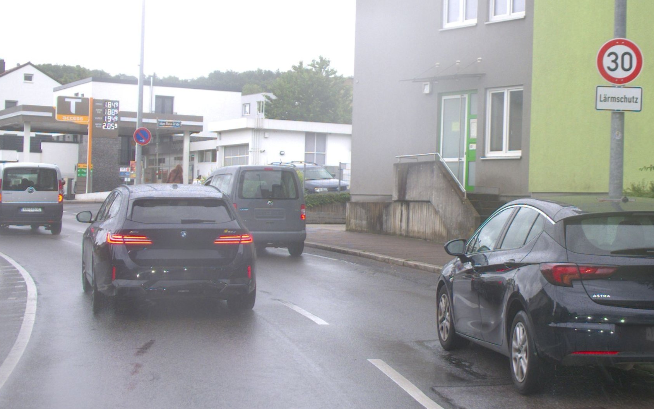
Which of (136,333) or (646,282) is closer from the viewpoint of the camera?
(646,282)

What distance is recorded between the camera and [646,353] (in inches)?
341

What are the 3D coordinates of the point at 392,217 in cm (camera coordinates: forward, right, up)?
(3381, 167, -33)

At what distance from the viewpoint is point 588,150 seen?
995 inches

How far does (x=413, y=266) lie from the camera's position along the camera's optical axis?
23.5 metres

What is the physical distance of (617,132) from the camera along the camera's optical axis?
24629 mm

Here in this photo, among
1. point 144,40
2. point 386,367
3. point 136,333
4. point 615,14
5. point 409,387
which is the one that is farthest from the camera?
point 144,40

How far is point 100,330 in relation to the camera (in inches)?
558

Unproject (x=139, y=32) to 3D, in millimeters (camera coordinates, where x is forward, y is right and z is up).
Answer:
(44515, -6307, 5722)

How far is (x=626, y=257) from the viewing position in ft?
29.0

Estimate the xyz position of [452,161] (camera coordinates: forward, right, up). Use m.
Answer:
(30.60, 2.91, 0.98)

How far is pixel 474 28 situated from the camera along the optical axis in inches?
1274

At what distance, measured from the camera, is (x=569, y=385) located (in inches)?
347

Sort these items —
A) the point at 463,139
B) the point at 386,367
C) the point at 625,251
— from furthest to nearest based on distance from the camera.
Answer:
the point at 463,139 > the point at 386,367 > the point at 625,251

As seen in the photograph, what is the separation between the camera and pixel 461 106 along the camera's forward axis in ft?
108

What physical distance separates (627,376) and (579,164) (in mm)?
17105

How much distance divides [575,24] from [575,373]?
58.3ft

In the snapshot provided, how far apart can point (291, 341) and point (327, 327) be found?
44 centimetres

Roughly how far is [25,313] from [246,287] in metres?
2.74

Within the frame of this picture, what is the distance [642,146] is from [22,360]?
1531 cm

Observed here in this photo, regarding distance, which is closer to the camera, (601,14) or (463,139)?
(601,14)

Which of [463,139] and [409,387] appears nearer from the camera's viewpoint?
[409,387]

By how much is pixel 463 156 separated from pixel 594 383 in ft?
78.9
